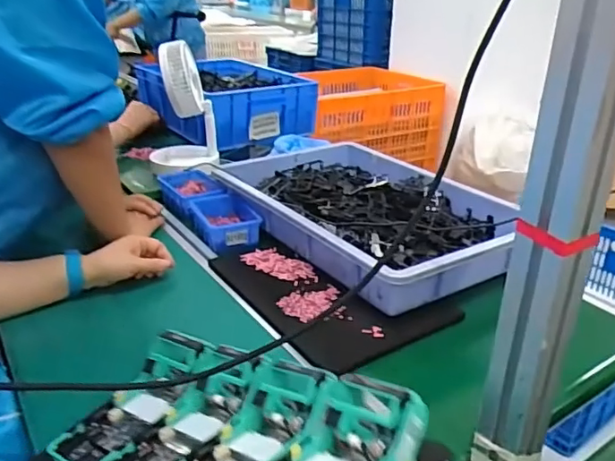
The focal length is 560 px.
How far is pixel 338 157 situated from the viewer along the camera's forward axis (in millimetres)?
1278

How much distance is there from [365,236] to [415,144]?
3.938 ft

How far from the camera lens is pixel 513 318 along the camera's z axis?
0.424 meters

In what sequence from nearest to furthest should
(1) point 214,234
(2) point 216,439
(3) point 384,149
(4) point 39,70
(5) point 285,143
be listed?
1. (2) point 216,439
2. (4) point 39,70
3. (1) point 214,234
4. (5) point 285,143
5. (3) point 384,149

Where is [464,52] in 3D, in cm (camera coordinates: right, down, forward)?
(63.5, -72.2, 226.3)

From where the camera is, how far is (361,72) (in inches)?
87.66

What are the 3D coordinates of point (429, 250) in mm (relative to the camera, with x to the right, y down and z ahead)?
(202, 33, 926)

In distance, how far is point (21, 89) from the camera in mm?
690

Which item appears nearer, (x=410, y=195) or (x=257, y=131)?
(x=410, y=195)

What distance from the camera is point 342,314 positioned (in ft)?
2.586

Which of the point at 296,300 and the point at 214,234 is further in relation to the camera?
the point at 214,234

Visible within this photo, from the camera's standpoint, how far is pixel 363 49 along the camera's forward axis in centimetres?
231.6

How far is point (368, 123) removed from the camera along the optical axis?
1893mm

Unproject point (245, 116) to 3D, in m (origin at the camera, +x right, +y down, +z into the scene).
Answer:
(-0.157, -0.289, 1.422)

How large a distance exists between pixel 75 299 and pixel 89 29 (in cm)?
37.9

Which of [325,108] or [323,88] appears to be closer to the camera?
[325,108]

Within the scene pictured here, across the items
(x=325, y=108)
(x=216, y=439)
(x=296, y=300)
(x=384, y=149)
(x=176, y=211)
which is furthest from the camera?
(x=384, y=149)

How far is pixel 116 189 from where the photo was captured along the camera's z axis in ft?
2.837

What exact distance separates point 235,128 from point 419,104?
2.699 feet

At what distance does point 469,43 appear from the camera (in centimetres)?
224.3

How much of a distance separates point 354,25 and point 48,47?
72.40 inches

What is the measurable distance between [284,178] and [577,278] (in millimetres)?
758

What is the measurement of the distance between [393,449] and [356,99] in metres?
1.521
